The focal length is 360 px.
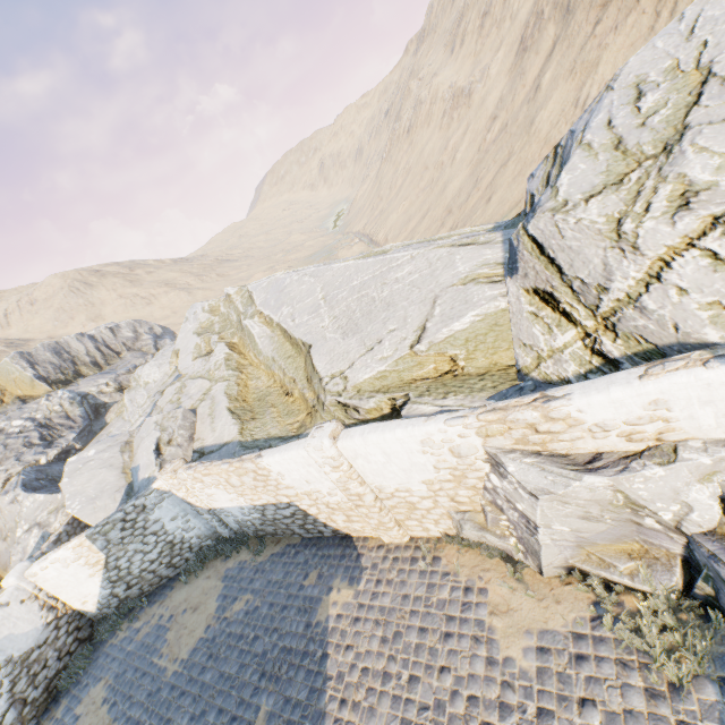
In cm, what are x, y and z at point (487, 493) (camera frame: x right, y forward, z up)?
(216, 625, -225)

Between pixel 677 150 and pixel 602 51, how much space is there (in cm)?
3460

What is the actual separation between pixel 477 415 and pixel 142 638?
11.9 metres

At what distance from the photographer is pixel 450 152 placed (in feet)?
162

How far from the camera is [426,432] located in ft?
19.7

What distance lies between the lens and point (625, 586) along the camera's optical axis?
5.34 m

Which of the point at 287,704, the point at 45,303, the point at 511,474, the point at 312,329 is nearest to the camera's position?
the point at 511,474

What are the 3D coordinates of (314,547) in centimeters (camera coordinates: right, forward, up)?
(-126, 952, -487)

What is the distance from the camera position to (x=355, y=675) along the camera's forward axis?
644 cm

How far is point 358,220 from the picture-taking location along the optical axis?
71.9m

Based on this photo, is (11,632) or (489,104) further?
(489,104)

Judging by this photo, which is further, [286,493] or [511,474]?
[286,493]

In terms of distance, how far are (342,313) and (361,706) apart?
9035 millimetres

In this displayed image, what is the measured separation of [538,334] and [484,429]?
91.1 inches

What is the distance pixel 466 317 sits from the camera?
26.8 feet

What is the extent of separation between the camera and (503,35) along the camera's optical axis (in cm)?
5125

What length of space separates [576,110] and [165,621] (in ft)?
130

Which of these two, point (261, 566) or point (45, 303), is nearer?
point (261, 566)

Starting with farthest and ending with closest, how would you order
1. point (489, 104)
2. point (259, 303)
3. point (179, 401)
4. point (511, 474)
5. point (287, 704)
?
1. point (489, 104)
2. point (179, 401)
3. point (259, 303)
4. point (287, 704)
5. point (511, 474)

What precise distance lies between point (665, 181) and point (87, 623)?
18556 millimetres

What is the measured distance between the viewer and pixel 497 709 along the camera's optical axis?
5.04m

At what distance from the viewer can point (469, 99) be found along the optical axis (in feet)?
168

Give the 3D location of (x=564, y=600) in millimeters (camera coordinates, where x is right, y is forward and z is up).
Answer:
(3127, 5605, -3687)
